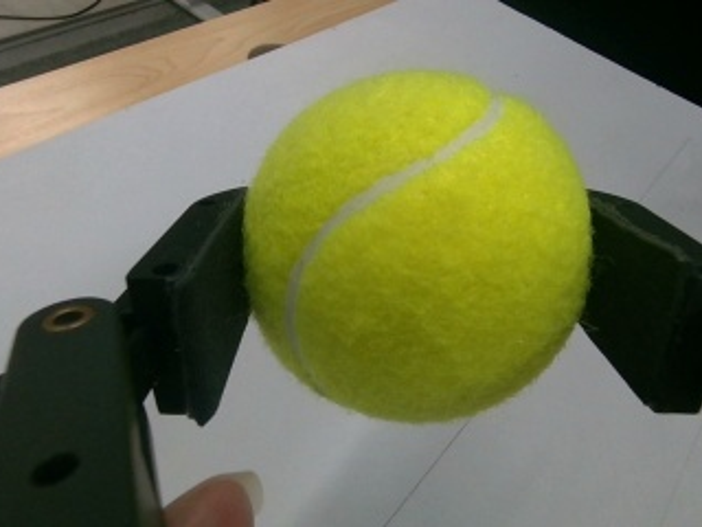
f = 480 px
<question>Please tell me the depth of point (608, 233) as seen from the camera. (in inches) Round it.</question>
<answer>4 in or so.</answer>
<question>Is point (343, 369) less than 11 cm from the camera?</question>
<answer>yes</answer>
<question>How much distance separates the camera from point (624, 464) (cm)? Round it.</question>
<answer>Maybe 22 cm.</answer>
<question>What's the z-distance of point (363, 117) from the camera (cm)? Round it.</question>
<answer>The camera is 8 cm from point (363, 117).</answer>
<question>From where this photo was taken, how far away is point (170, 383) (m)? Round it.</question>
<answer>It's 0.08 m away.</answer>
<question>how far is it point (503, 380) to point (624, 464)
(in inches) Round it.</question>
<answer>I get 7 in.</answer>
